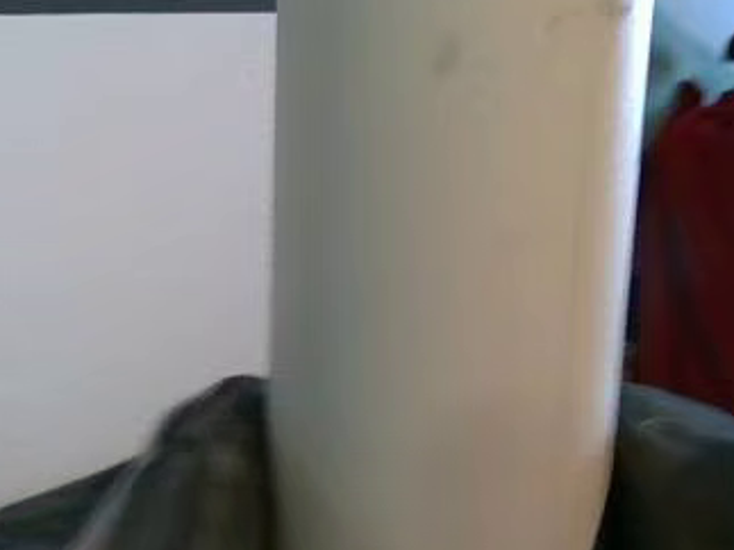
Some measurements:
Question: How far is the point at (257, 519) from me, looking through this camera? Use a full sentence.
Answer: The camera sees the point at (257, 519) at a depth of 7.8 cm.

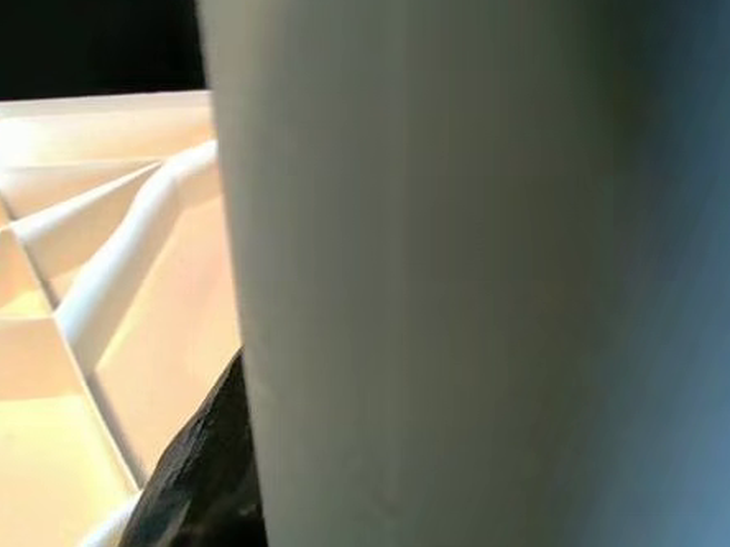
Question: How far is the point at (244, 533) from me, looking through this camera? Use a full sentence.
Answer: The camera sees the point at (244, 533) at a depth of 6.2 cm.

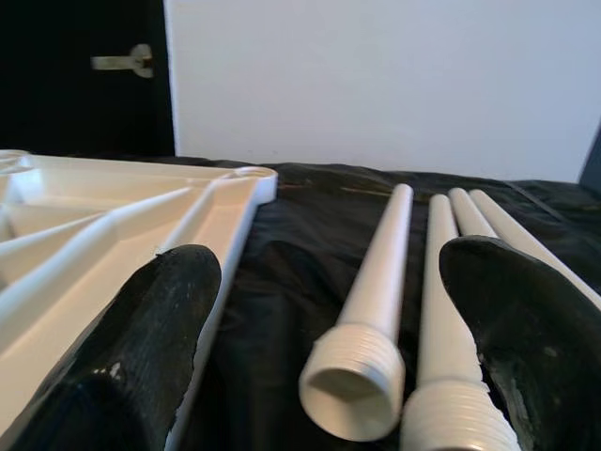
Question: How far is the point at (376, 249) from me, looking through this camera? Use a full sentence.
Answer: The camera sees the point at (376, 249) at a depth of 31.4 cm.

